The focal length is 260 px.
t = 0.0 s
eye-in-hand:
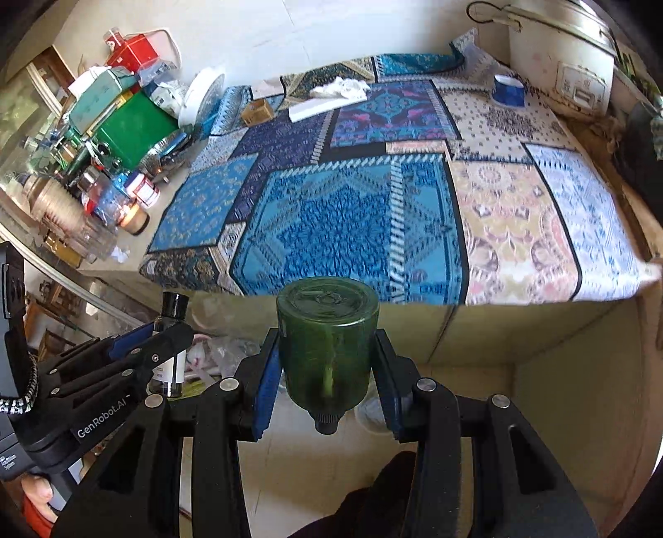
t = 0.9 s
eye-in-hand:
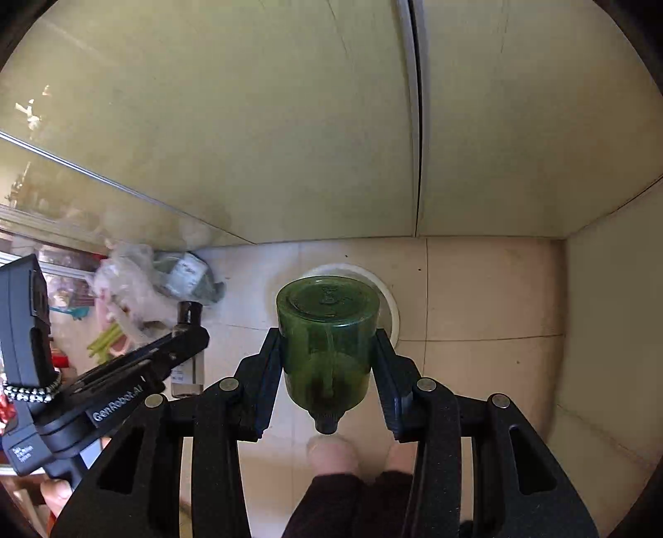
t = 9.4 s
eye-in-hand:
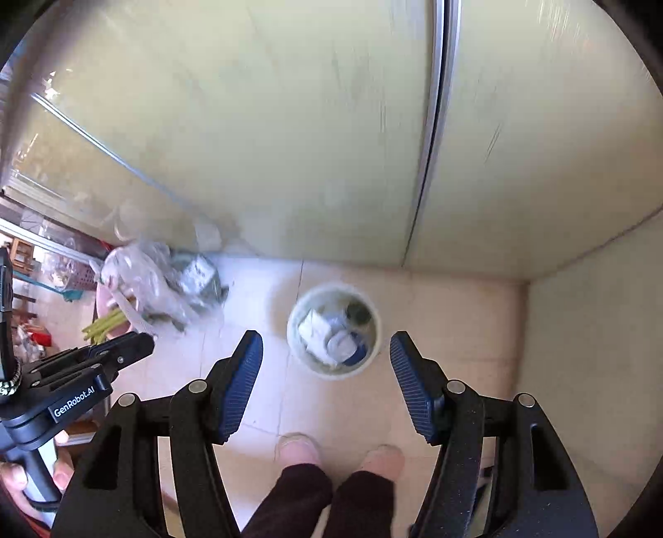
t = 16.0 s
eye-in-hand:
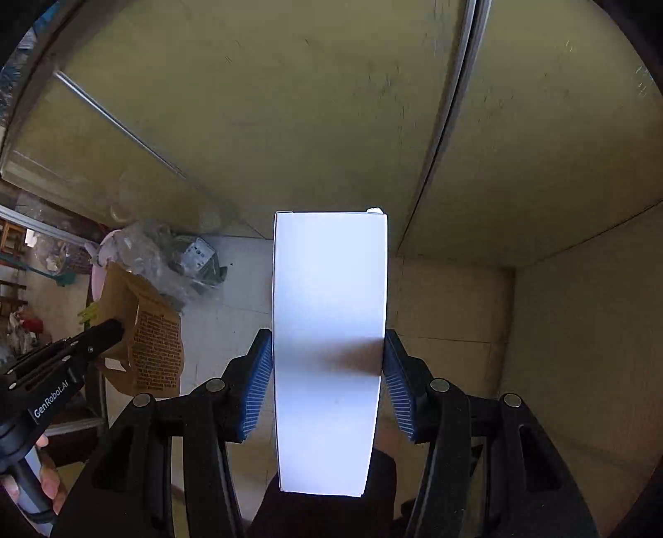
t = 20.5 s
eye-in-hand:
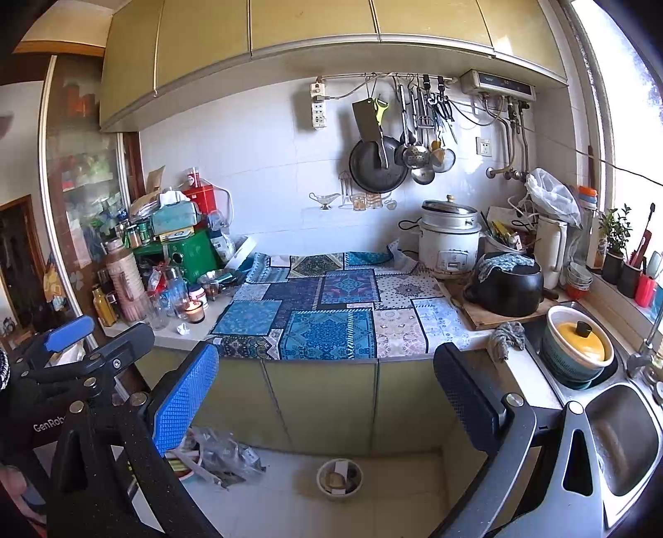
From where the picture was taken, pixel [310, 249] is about 112.6 cm away.
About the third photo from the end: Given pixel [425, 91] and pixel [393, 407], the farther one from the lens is pixel [393, 407].
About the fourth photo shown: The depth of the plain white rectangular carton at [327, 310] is 10.8 cm.
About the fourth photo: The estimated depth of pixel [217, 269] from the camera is 71.9 cm.
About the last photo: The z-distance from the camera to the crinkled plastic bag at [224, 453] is 79.7 cm.
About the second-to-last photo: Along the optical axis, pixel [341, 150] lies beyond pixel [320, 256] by 15.9 cm.
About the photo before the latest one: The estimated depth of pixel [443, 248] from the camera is 53.4 cm.
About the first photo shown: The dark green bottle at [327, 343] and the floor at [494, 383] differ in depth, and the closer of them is the dark green bottle.
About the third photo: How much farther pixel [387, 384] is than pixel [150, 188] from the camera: 26.0 cm.
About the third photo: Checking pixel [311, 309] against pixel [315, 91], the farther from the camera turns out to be pixel [311, 309].
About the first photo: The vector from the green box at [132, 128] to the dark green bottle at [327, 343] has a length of 71.7 cm.
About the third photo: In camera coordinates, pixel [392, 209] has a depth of 33.3 cm.
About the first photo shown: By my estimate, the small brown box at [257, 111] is 44.6 cm from the camera.
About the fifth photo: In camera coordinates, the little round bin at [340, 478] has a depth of 72.5 cm.
